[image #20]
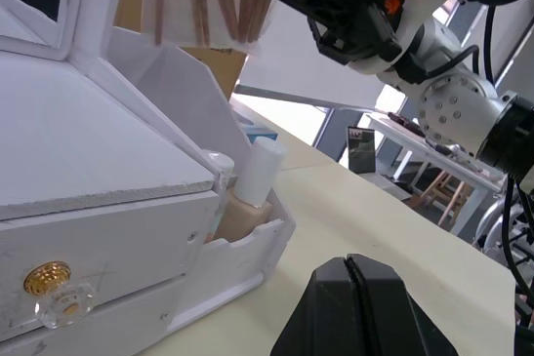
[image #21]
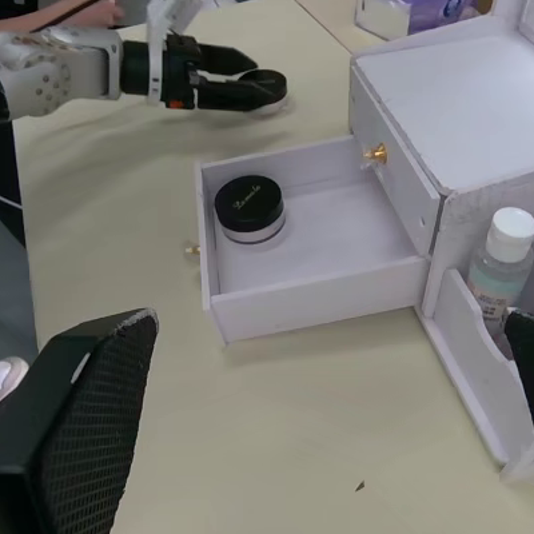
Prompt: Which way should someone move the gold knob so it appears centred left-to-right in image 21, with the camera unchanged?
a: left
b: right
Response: a

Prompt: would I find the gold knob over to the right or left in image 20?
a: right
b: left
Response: b

